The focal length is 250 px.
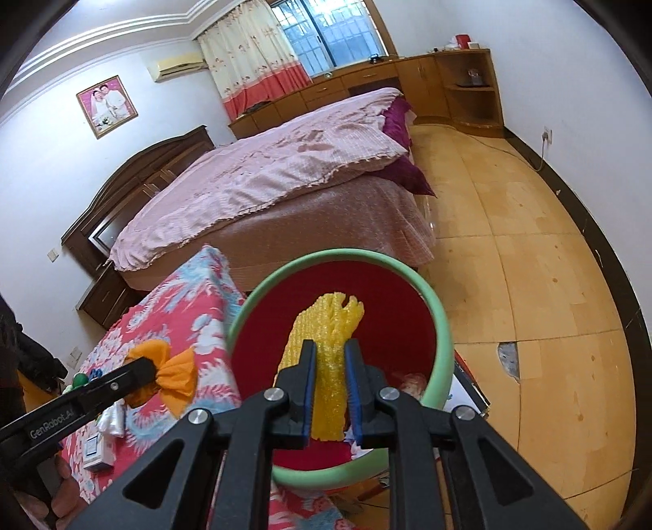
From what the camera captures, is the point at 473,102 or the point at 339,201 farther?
the point at 473,102

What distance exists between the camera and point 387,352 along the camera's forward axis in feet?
1.229

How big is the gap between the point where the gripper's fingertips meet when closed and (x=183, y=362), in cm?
10.3

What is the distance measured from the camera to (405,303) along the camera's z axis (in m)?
0.257

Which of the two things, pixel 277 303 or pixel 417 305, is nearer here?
pixel 417 305

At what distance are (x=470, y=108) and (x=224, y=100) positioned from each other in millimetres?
3047

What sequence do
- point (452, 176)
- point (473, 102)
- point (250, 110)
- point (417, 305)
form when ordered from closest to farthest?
point (417, 305) → point (452, 176) → point (473, 102) → point (250, 110)

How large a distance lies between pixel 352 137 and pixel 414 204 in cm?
25.3

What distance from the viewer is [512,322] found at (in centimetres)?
61.7

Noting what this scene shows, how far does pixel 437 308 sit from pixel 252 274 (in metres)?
0.746

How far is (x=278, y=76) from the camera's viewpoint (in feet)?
7.482

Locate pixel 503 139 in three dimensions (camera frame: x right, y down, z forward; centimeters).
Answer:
(147.2, -119.7, 143.2)

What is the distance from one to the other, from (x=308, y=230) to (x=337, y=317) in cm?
56.7

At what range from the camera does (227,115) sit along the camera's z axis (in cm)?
272.3

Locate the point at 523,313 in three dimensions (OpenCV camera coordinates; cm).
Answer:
(62.7, 9.5, 61.6)

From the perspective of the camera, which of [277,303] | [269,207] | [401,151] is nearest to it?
[277,303]

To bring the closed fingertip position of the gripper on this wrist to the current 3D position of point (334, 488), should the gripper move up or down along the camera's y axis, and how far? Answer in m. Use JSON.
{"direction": "down", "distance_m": 0.104}

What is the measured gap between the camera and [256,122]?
268.2cm

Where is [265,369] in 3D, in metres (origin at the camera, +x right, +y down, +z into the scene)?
(-0.082, 0.115, 0.314)

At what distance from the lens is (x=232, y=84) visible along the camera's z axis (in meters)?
2.403

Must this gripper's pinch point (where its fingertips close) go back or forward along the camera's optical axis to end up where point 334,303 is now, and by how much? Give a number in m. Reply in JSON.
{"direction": "forward", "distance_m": 0.021}

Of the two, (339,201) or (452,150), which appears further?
(452,150)

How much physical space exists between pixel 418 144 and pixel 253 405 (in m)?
2.222

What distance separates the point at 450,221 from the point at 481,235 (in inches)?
6.74

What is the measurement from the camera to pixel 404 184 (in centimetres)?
59.7

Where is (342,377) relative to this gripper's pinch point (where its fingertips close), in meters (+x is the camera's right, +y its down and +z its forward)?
(0.006, 0.008, -0.017)

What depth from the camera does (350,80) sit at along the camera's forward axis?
2.060 metres
